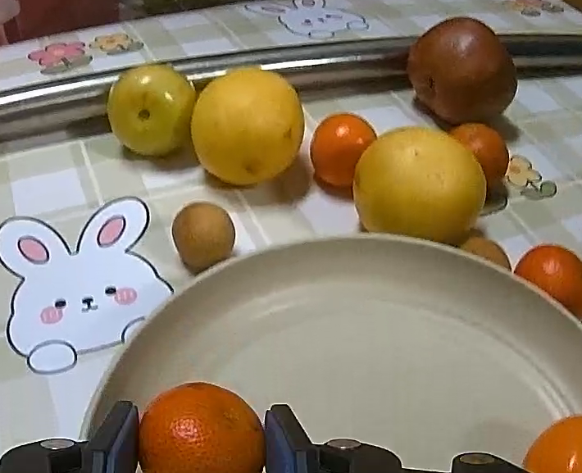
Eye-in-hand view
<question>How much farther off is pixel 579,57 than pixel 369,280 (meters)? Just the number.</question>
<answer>0.197</answer>
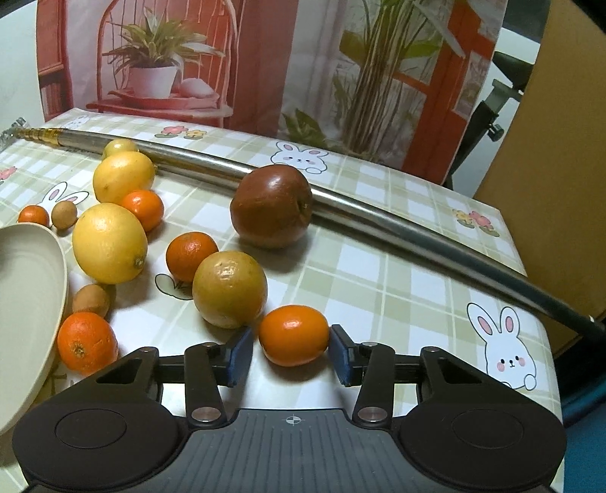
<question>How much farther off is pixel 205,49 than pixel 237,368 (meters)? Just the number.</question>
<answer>0.345</answer>
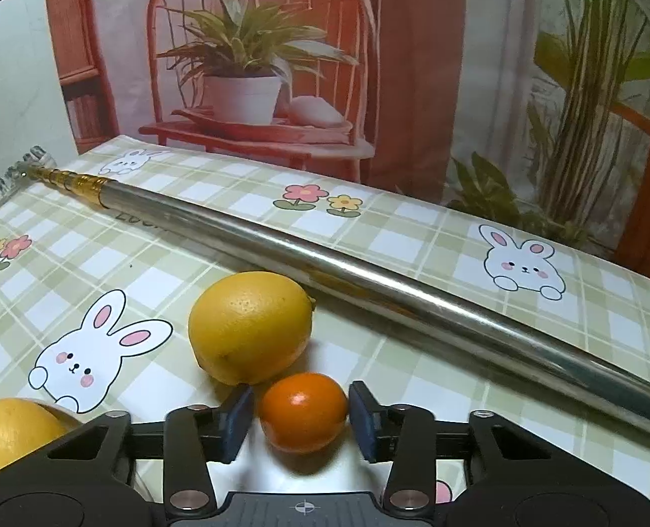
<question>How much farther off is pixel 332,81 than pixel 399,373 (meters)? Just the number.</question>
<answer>0.303</answer>
